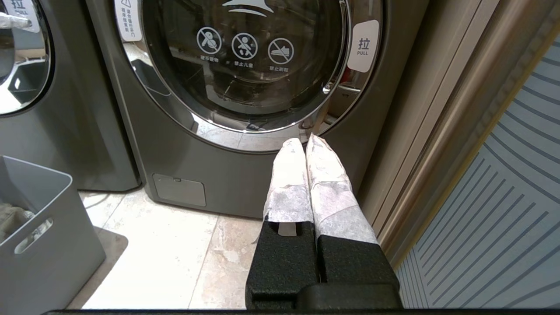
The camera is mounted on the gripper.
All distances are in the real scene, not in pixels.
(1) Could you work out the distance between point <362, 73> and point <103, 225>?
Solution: Approx. 85.5 cm.
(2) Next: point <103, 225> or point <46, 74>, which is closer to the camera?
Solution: Point <46, 74>.
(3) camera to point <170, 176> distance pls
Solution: Approx. 84.1 cm.
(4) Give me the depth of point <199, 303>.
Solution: Approx. 71.4 cm.
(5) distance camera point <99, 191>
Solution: Approx. 95.5 cm.
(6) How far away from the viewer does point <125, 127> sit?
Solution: Approx. 77.9 cm.
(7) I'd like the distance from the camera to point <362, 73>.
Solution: Approx. 60.0 cm.
